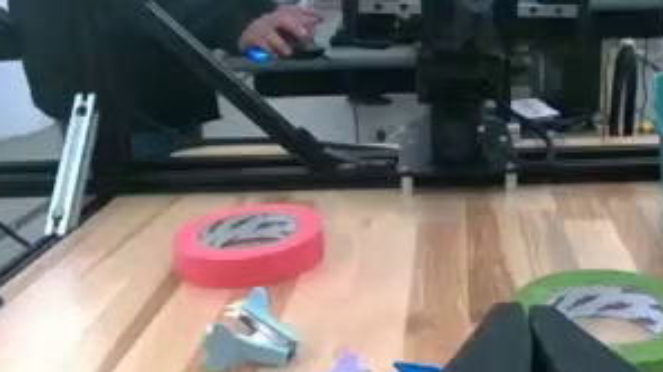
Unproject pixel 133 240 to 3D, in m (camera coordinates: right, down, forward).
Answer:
(-0.171, 0.049, 0.682)

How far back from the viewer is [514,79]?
767 millimetres

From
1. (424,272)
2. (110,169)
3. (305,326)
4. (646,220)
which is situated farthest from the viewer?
(110,169)

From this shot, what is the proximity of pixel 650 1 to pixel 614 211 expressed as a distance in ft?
2.126

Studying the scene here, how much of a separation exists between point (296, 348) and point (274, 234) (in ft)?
0.516

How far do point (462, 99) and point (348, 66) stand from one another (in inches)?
14.72

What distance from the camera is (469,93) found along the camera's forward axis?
72.9 centimetres

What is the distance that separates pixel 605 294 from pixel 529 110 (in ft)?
1.322

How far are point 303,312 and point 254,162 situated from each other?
1.111ft

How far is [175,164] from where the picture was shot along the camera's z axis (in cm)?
84.2

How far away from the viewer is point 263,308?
1.625ft

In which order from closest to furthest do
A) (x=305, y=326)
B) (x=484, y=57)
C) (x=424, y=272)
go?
(x=305, y=326) < (x=424, y=272) < (x=484, y=57)

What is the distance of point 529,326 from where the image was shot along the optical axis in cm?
9.3

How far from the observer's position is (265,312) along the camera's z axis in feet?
1.594

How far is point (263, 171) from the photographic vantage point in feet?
2.643

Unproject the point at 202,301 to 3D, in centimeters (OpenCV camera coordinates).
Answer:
(-9.1, 8.4, 55.2)

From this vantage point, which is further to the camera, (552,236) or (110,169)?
(110,169)

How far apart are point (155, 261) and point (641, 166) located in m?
0.478

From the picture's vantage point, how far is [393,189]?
2.500ft

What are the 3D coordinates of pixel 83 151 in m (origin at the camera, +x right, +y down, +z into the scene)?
(-0.229, -0.032, 0.738)

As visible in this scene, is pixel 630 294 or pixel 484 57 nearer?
pixel 630 294

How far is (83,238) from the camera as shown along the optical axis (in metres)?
0.699

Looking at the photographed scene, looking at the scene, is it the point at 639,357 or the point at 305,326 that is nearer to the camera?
the point at 639,357
